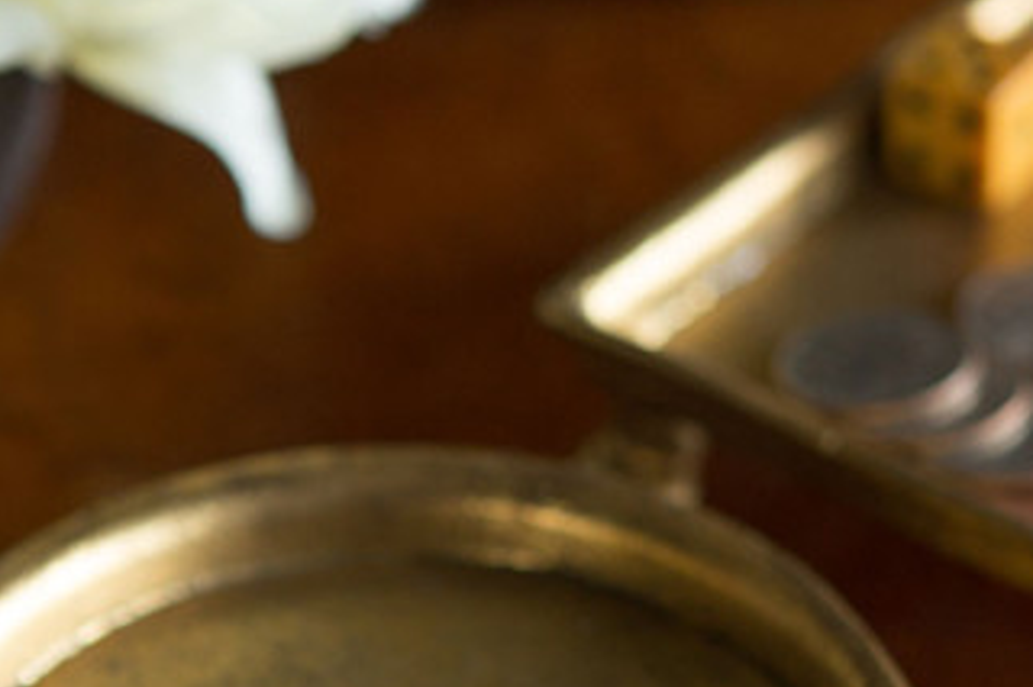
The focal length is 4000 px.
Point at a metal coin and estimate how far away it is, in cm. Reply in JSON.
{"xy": [882, 369], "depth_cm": 47.0}
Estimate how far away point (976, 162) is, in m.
0.507
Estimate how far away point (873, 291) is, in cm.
49.7
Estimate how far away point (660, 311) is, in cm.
48.9
